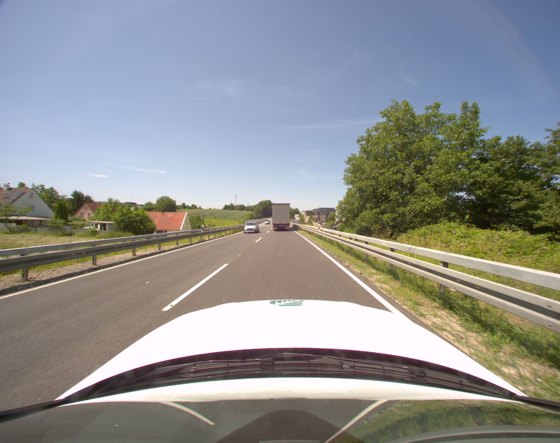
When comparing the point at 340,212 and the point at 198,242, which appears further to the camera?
the point at 340,212

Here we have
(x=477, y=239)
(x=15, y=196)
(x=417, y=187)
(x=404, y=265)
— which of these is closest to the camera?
(x=404, y=265)

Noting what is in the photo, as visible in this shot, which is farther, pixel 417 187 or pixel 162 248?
pixel 417 187

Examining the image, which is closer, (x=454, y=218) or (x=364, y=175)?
(x=454, y=218)

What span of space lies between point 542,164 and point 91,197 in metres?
107

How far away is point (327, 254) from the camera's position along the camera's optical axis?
9.20 metres

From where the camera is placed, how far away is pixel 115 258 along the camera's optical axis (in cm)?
918

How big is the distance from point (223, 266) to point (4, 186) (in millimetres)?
60003

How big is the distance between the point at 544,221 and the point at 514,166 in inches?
249

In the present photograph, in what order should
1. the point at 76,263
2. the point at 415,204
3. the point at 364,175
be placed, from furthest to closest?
the point at 364,175 → the point at 415,204 → the point at 76,263

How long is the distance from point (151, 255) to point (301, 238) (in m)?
11.3

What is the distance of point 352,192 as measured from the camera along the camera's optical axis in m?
22.0

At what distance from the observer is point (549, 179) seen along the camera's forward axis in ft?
43.1

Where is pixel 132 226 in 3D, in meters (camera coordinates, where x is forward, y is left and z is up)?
(33.59, 24.29, -0.93)

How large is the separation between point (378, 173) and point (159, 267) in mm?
15281

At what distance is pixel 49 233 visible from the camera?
2851 centimetres

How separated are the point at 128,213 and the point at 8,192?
27.1 metres

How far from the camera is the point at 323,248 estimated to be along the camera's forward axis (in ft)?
37.8

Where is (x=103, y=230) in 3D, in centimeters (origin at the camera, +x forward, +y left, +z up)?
(3529, 3040, -163)

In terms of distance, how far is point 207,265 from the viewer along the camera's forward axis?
731 cm

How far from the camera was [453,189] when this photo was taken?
14739 millimetres

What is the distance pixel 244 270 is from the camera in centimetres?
666

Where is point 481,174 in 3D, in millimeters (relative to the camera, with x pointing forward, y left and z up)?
(15745, -14839, 3427)
